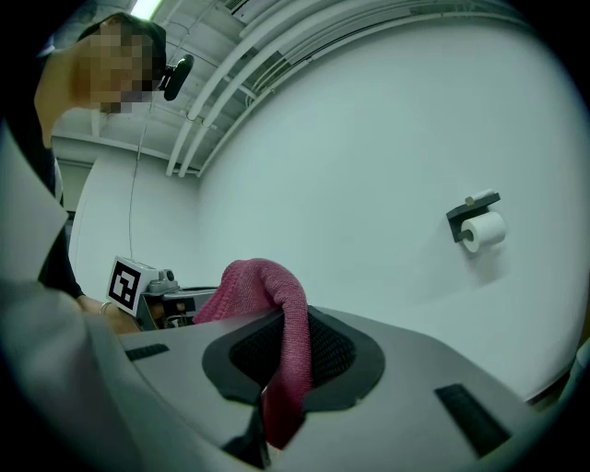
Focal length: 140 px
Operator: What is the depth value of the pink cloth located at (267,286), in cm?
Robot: I'd estimate 11 centimetres.
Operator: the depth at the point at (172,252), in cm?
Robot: Approximately 132 centimetres.
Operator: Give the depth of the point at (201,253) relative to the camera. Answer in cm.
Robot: The depth is 148 centimetres.
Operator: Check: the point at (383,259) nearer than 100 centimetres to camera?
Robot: Yes
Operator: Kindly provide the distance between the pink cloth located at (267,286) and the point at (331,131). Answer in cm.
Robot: It comes to 78 centimetres.
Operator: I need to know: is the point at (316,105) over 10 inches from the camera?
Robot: Yes
